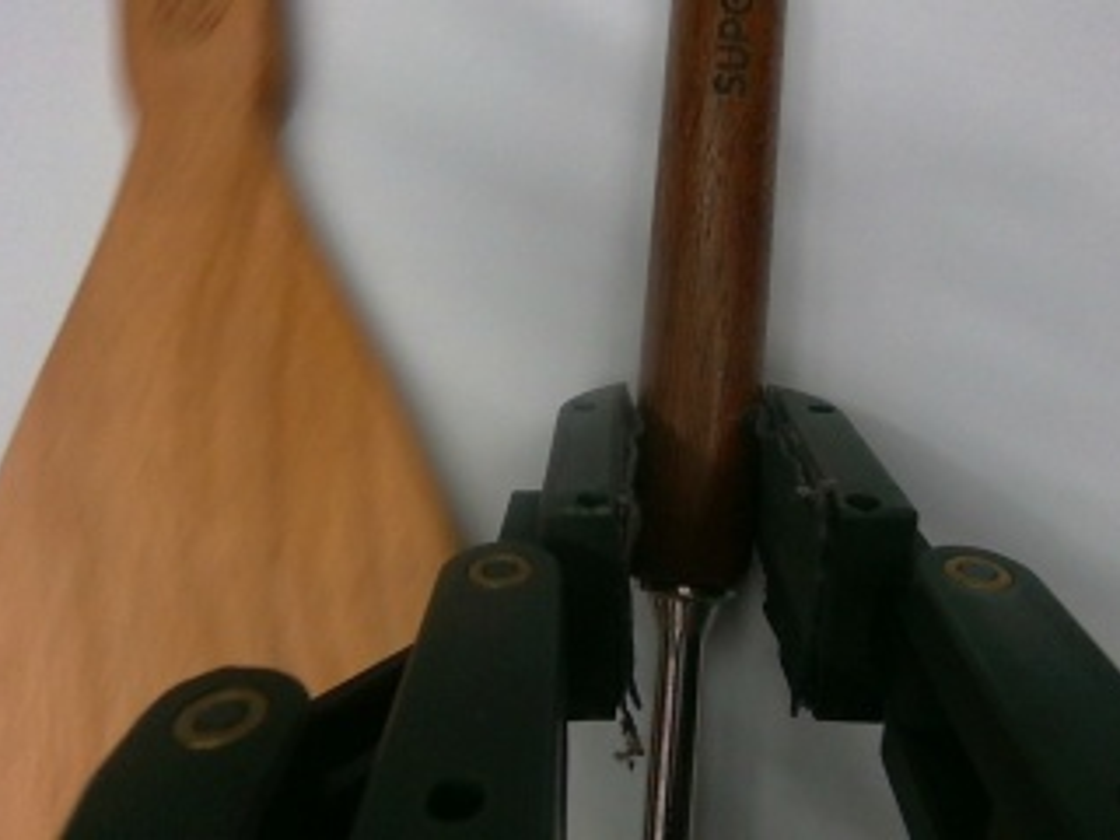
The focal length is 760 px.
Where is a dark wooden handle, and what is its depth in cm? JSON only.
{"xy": [719, 124], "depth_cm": 9.7}
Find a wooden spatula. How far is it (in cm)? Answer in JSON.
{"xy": [215, 530], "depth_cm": 10.7}
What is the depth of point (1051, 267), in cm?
12.0
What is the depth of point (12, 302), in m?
0.117
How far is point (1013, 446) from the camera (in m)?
0.117
